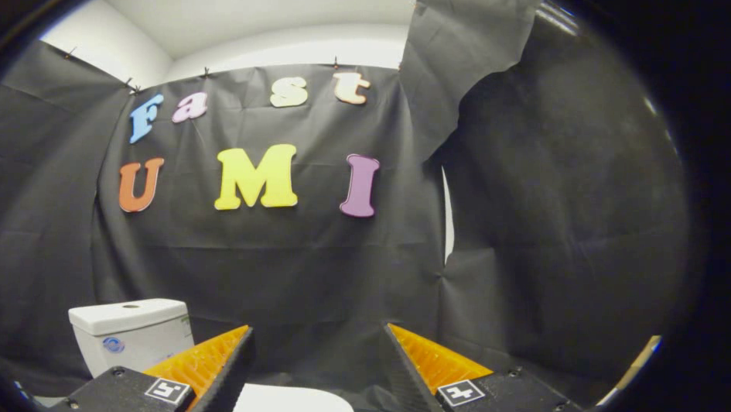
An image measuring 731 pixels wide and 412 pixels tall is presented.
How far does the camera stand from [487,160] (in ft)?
2.35

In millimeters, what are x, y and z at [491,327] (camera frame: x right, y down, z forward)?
(418, 411, 615)

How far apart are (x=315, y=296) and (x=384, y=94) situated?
4.143ft

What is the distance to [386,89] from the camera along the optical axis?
4.216ft

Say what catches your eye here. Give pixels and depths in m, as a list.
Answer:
- white cistern (132, 334): 0.287 m
- black cloth wall (302, 275): 1.043 m

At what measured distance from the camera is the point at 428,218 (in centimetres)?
103.6

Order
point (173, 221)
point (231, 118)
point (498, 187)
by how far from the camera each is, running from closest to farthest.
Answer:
point (498, 187) → point (173, 221) → point (231, 118)

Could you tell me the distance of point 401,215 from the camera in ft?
3.63

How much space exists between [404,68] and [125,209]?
1.81 m

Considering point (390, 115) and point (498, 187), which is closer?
point (498, 187)

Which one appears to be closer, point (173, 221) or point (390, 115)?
point (173, 221)

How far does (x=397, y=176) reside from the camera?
3.776 feet

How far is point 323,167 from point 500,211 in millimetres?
783

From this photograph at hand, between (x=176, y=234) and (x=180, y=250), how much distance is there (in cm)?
9.7

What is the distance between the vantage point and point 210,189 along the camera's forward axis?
1.03 m

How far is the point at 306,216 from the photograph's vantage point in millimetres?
1080

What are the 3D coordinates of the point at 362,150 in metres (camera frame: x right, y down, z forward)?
(-0.008, -0.306, 1.180)

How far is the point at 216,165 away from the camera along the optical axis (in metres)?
1.06
